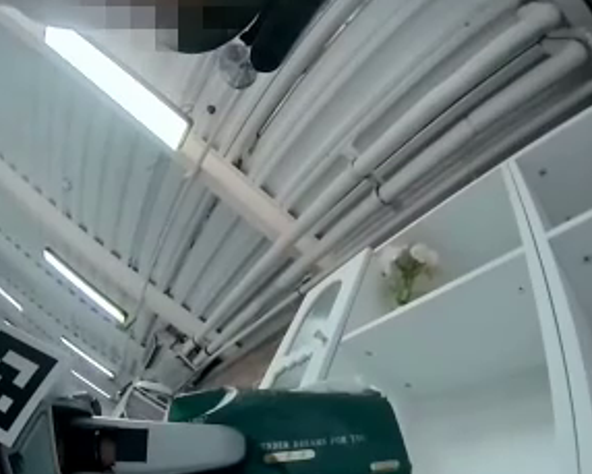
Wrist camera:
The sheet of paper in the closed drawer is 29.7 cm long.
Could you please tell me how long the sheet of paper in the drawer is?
The sheet of paper in the drawer is 29.7 cm long.

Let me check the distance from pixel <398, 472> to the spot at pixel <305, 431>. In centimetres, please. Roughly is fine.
7

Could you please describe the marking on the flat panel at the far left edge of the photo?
It has a blocky black and white pattern, like a square printed marker.

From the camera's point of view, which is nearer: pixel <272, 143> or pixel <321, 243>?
pixel <321, 243>

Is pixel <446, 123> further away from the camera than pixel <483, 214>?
yes

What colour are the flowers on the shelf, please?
White or cream

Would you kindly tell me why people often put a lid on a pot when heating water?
A lid keeps the heat in, so the water boils sooner.

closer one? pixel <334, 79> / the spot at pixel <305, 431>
spot at pixel <305, 431>

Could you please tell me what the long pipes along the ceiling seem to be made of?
They seem to be made of metal that has been painted white.

